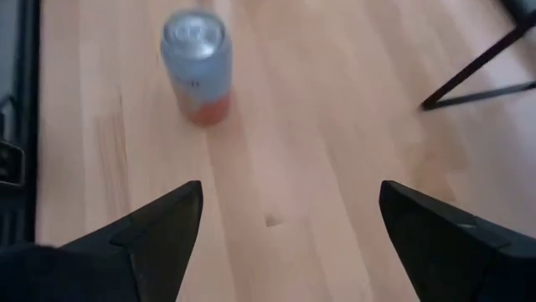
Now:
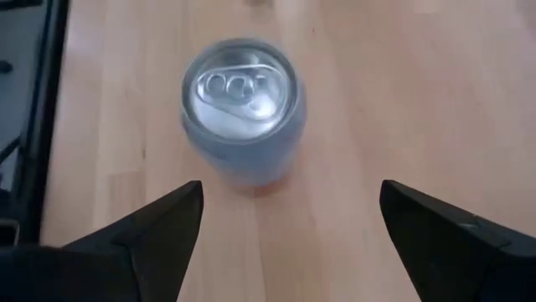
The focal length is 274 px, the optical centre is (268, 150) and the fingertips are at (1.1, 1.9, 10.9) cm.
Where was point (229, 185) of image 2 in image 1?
[186, 113]
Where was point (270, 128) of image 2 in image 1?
[211, 52]
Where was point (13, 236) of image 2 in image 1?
[20, 162]
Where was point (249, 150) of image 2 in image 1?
[199, 66]
